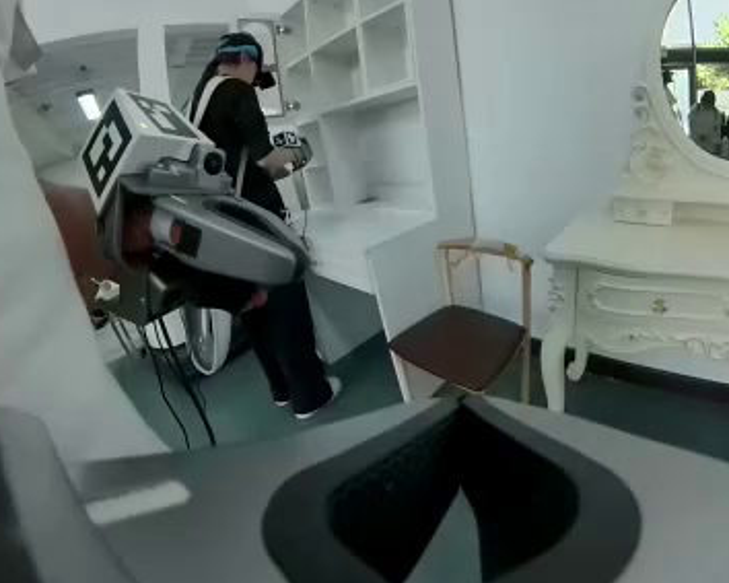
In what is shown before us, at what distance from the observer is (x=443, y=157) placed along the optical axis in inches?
42.77

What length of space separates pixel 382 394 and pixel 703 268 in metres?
1.357

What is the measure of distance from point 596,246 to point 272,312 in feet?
3.840

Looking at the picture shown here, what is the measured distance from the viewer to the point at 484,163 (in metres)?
1.121

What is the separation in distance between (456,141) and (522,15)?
53.6cm

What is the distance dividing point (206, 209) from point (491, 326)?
97.0cm

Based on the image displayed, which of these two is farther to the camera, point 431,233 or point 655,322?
point 431,233

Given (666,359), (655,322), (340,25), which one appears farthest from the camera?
(340,25)

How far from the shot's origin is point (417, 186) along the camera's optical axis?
4.583 ft

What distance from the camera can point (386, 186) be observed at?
1561 mm

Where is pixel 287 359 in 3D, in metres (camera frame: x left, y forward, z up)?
(0.334, 1.389, -0.289)

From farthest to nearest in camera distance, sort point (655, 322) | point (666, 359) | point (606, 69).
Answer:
1. point (666, 359)
2. point (606, 69)
3. point (655, 322)

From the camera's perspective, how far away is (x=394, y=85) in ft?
3.298

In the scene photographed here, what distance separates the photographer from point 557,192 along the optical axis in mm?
930

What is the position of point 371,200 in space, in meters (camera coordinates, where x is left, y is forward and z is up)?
(-0.026, 1.653, 0.482)

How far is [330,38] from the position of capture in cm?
113.0

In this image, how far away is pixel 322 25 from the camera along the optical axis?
47.77 inches

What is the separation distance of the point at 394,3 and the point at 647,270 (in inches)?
46.31

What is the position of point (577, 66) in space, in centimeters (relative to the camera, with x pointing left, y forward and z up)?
(-63.5, 67.7, 72.5)

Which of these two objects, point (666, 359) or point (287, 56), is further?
point (287, 56)

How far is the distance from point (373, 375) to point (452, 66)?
1.459m

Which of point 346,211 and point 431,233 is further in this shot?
point 346,211

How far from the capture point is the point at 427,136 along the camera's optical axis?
101.5cm
